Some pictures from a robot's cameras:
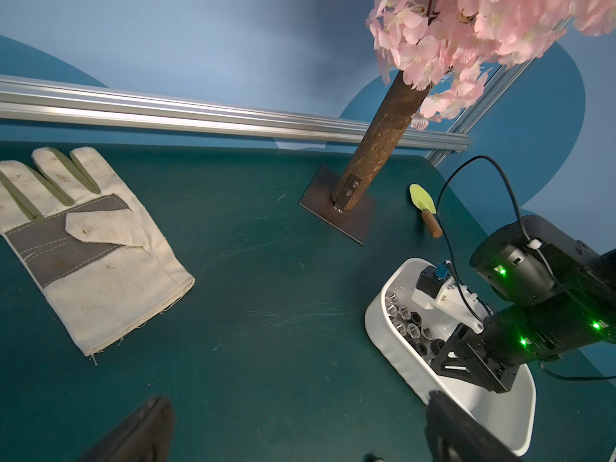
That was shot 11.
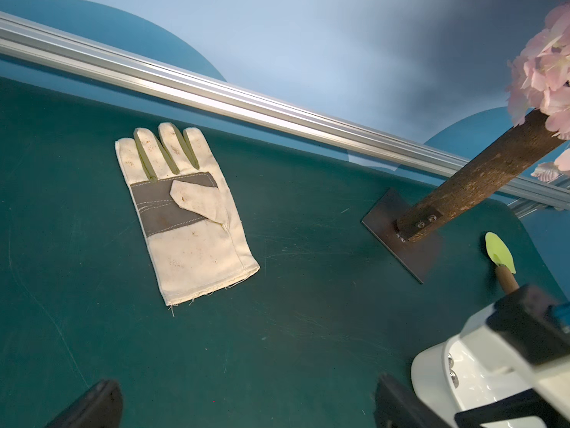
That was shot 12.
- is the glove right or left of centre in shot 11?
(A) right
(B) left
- (B)
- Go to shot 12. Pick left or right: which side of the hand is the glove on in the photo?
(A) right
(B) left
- (B)
